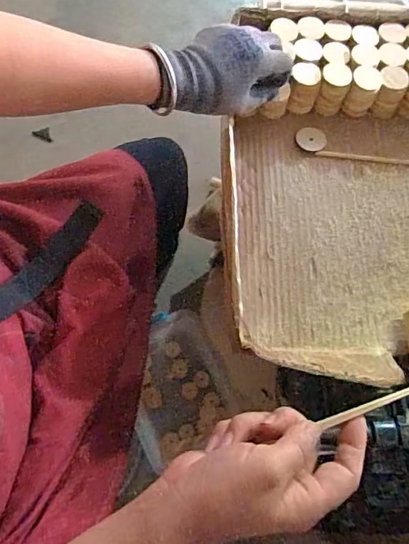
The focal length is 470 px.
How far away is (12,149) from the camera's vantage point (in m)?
1.251

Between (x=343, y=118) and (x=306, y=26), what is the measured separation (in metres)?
0.125

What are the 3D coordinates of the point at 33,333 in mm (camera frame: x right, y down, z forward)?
(-174, 58, 489)

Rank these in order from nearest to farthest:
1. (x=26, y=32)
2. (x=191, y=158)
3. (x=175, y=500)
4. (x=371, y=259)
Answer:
(x=175, y=500), (x=26, y=32), (x=371, y=259), (x=191, y=158)

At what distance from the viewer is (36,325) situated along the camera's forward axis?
0.499m

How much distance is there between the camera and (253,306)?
0.502m

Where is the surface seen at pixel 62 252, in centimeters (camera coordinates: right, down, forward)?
(-15.9, -2.6, 52.7)

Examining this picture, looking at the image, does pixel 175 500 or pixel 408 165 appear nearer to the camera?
pixel 175 500

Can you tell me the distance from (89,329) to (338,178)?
1.095ft

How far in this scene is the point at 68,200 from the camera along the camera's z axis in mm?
556

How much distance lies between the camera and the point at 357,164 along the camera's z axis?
550 mm

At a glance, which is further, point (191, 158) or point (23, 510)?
point (191, 158)

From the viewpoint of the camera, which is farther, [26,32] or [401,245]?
[401,245]

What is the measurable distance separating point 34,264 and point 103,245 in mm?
79

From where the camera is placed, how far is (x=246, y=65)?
0.435 metres

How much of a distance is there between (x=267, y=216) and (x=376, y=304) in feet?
0.495

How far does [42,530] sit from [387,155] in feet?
1.713

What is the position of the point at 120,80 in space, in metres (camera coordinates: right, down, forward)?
(-0.075, -0.176, 0.401)

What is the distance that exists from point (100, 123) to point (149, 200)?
0.731 m

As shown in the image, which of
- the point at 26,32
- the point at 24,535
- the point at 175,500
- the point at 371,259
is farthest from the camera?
the point at 371,259

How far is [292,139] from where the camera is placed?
0.556 meters

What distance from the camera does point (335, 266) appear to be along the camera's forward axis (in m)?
0.516

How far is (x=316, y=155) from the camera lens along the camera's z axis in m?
0.548
